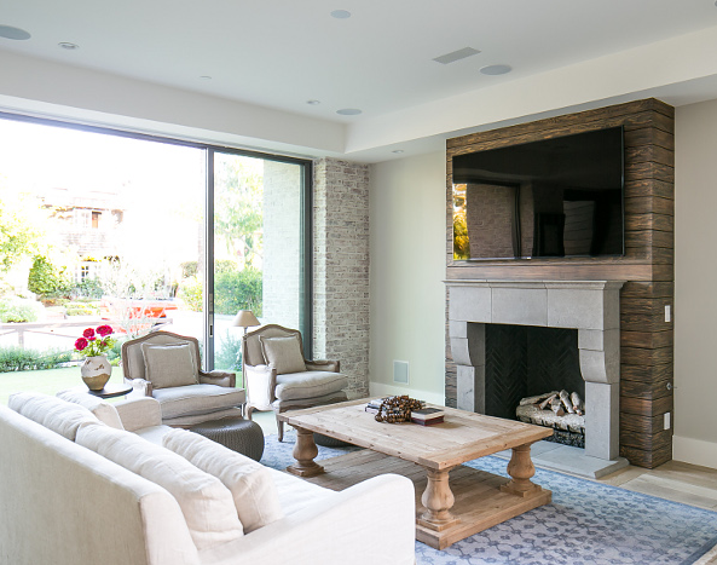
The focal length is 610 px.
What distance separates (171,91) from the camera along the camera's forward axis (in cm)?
530

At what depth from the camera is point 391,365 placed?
272 inches

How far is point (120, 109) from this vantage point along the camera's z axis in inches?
198

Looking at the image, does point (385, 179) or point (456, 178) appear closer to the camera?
point (456, 178)

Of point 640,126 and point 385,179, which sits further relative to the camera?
point 385,179

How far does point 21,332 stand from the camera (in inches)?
197

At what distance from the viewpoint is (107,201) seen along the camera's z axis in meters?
5.45

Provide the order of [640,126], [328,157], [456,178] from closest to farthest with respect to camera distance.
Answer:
[640,126] → [456,178] → [328,157]

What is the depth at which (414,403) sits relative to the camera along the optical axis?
4.06 m

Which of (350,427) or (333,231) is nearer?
(350,427)

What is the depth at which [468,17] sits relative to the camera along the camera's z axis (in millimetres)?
3784

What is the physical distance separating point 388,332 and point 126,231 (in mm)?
2981

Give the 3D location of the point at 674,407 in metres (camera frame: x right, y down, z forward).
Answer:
(2.42, 0.95, 4.64)

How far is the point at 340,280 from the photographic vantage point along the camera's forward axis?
6830 millimetres

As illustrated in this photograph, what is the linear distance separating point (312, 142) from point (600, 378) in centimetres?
357

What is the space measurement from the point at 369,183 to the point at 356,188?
0.70 feet

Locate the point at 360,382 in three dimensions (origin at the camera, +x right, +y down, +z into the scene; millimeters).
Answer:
(29, 1155, 7039)

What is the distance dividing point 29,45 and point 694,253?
4.99 meters

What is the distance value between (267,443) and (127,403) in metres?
1.66

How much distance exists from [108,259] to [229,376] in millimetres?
1530

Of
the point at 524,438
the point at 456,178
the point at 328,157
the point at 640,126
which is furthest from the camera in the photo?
the point at 328,157

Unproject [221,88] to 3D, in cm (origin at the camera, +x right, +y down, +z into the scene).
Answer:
(-116, -165, 529)

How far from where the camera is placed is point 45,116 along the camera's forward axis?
199 inches
